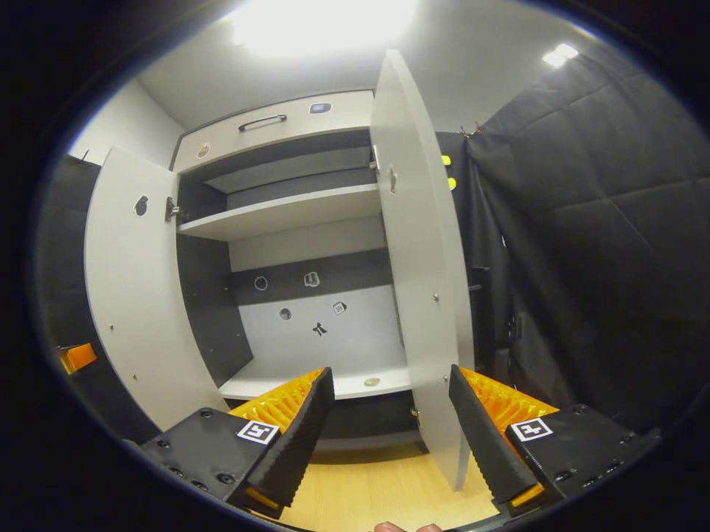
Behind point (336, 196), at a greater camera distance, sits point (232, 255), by 9.7 inches.
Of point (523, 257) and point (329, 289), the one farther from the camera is point (523, 257).
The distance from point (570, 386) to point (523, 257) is 27.1 inches.
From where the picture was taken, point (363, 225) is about 27.9 inches away.
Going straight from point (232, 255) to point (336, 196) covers 17.3 inches.
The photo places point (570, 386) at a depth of 21.2 inches.
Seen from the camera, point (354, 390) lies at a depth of 17.7 inches.
